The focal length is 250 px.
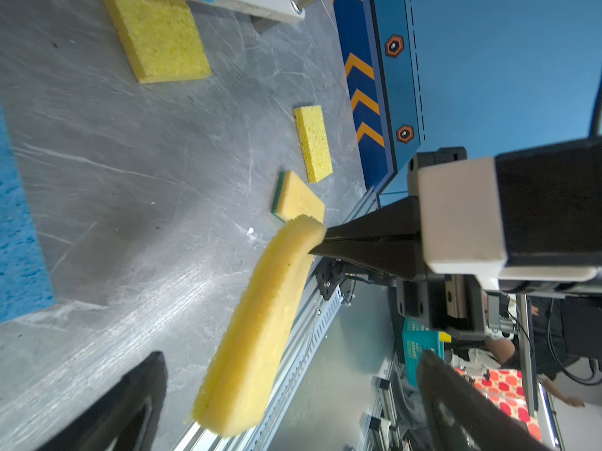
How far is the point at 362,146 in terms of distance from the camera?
29.37 inches

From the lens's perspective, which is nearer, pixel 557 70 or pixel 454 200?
pixel 454 200

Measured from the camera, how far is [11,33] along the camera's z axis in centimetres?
15.2

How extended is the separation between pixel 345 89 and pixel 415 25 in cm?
19.5

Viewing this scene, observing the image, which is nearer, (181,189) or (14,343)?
(14,343)

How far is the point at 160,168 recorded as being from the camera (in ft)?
0.761

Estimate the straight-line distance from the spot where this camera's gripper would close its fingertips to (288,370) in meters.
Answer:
0.338

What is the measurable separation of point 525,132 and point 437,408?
715mm

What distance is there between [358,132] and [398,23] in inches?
9.59

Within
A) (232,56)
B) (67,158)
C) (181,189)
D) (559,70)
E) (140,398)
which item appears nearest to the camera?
(140,398)

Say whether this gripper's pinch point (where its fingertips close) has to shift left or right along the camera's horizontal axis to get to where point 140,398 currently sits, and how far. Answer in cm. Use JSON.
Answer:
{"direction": "left", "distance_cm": 4.6}

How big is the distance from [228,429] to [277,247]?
8.2 cm

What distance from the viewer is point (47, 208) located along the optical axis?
0.542 feet

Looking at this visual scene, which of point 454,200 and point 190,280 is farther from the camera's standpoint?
point 190,280

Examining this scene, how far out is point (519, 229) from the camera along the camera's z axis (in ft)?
0.228

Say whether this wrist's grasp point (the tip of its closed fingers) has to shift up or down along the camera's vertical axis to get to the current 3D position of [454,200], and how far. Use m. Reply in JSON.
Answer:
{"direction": "up", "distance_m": 0.057}

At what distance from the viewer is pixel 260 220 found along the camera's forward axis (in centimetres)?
34.6

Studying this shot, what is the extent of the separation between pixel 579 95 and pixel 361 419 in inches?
31.85

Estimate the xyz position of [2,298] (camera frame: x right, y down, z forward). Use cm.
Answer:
(-17.1, 3.9, 13.9)

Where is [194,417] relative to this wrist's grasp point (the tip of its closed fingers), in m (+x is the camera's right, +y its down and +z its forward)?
(-0.042, 0.029, 0.015)

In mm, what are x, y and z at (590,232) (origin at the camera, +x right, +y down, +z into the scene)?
(69, 1, 63)

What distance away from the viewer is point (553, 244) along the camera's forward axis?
6.6 centimetres

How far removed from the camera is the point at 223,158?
295mm

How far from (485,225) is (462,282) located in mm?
84

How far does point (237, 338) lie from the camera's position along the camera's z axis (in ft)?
0.404

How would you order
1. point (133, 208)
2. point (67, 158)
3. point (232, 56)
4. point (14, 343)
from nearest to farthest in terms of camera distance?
point (14, 343)
point (67, 158)
point (133, 208)
point (232, 56)

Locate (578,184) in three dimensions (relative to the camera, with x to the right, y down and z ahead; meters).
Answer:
(0.069, -0.010, 0.065)
